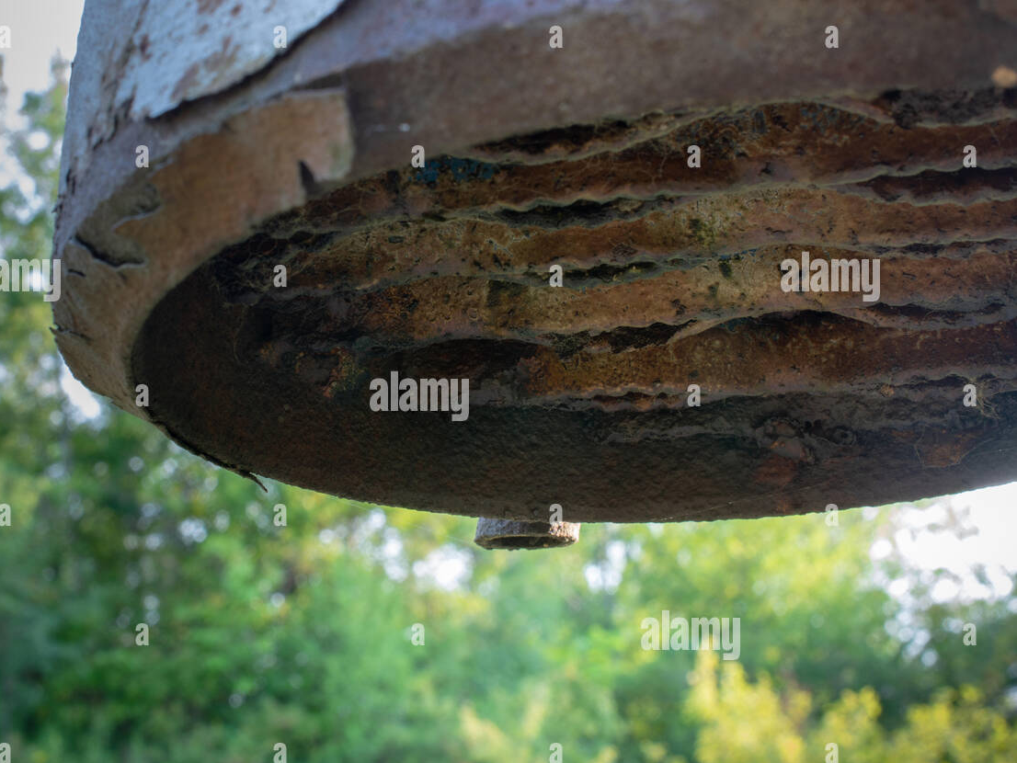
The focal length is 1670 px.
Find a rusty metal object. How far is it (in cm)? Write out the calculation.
Position in the image: (525, 533)
Edges: (474, 536), (579, 533)
Size in the image = sqrt((579 - 474)**2 + (536 - 533)**2) = 105 px
Real size ~ 4.0 cm
Depth = focal length * real size / size in the image = 1670 * 4.0 / 105 = 63.6 cm
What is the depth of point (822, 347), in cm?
58.6
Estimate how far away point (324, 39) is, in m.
0.435
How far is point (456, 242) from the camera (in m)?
0.548
